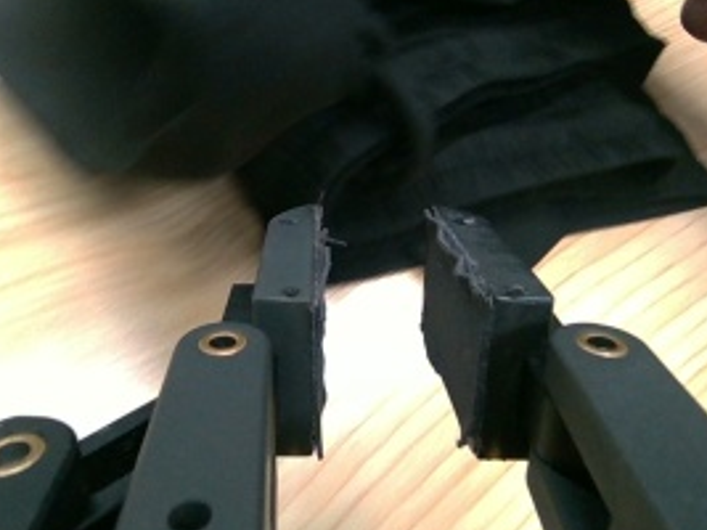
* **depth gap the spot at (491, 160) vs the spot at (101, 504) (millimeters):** 140
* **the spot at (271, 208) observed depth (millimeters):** 172
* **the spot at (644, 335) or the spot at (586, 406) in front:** spot at (586, 406)
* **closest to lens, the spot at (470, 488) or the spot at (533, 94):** spot at (470, 488)
